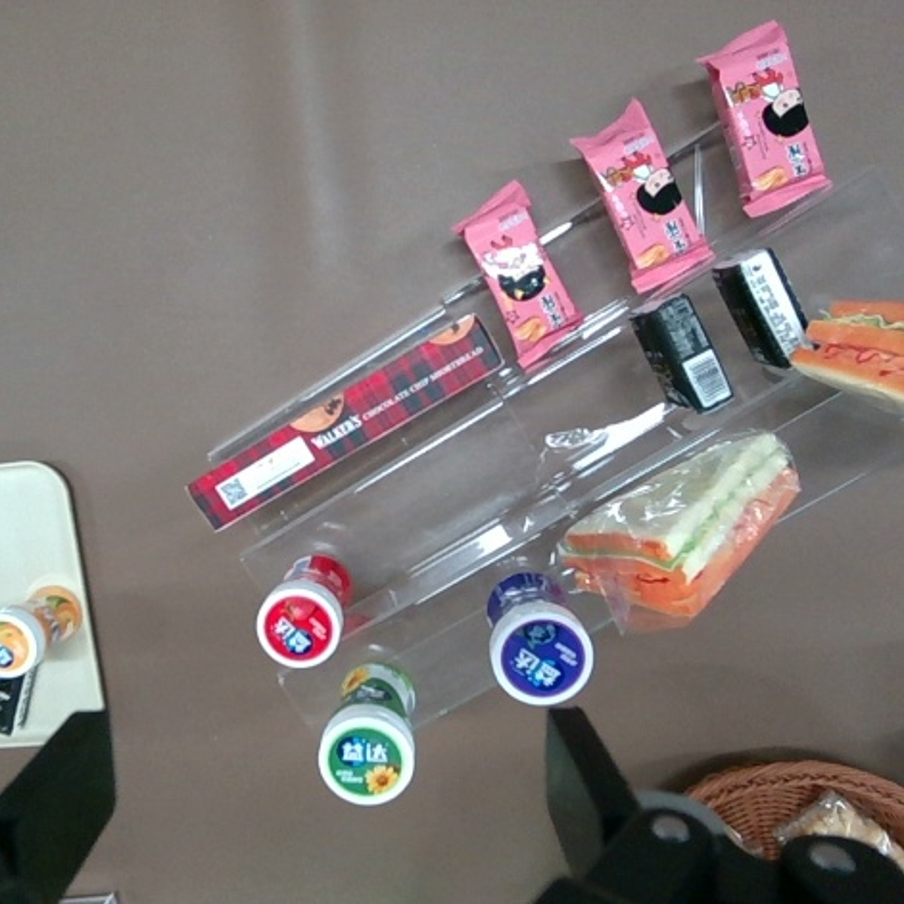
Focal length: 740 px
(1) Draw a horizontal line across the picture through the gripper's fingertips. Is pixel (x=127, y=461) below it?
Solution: No.
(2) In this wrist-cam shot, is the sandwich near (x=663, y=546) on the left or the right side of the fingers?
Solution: right
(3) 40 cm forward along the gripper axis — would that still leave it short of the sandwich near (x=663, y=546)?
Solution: No.
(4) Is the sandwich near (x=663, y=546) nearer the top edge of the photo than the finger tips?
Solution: Yes.
